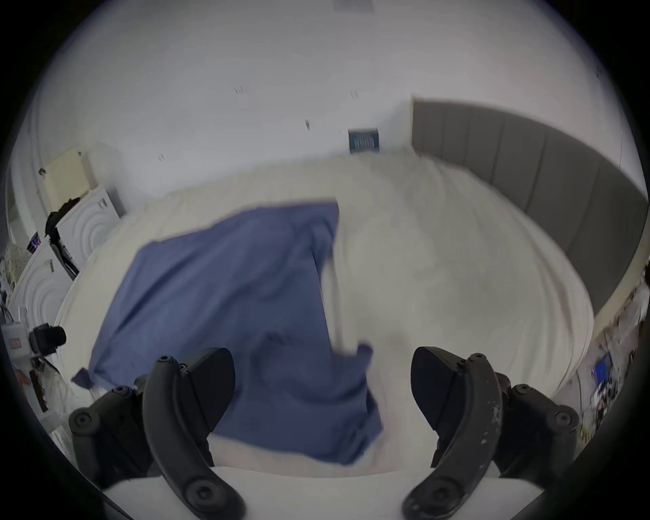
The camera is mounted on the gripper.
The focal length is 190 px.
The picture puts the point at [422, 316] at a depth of 10 in.
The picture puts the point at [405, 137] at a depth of 37 in.
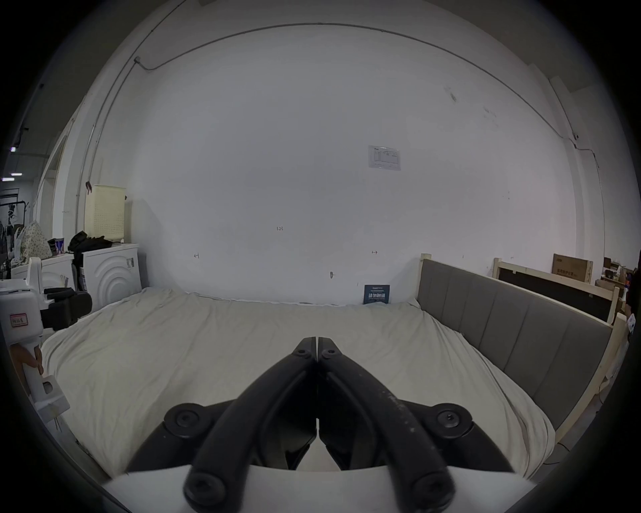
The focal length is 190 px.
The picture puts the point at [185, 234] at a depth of 46 in.
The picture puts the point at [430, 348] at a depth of 24 in.
